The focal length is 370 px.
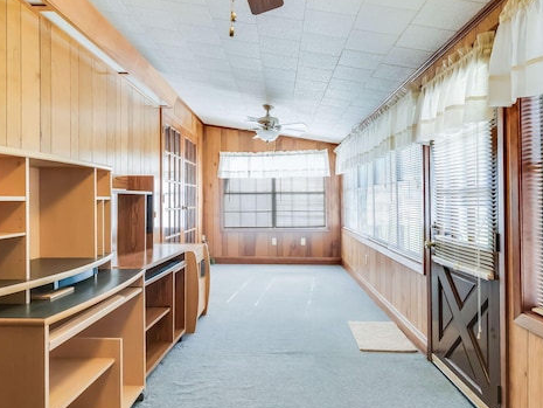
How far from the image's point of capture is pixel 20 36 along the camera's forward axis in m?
2.03

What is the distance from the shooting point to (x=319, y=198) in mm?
7300

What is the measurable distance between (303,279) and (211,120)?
130 inches

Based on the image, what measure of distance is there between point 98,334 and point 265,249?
5.01 meters

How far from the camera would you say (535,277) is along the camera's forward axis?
1.83m

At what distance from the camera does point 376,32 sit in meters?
2.39

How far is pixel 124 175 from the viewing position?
11.3ft

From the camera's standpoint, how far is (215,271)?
6401 millimetres

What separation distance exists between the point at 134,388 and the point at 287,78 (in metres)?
2.95

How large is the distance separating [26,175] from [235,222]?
19.1 feet

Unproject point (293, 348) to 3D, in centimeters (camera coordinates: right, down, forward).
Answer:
(18, 120, 308)

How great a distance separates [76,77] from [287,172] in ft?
15.9

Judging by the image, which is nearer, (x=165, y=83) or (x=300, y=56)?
(x=300, y=56)

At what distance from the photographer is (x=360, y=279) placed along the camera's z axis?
5390 millimetres

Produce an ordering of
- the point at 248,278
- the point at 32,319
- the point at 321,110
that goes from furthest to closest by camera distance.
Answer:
the point at 248,278 → the point at 321,110 → the point at 32,319

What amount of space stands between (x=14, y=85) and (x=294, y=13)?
1.67 meters

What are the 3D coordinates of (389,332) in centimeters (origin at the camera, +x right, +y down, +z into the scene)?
(110, 119, 348)

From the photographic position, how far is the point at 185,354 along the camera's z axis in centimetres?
297

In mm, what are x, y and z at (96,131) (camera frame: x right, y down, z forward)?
(-1387, -573, 2935)

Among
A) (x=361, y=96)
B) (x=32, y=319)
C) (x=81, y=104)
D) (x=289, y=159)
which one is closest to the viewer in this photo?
(x=32, y=319)

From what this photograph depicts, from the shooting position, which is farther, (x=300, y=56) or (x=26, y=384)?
(x=300, y=56)

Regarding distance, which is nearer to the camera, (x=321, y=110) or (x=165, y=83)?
(x=165, y=83)

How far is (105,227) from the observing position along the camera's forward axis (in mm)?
2433
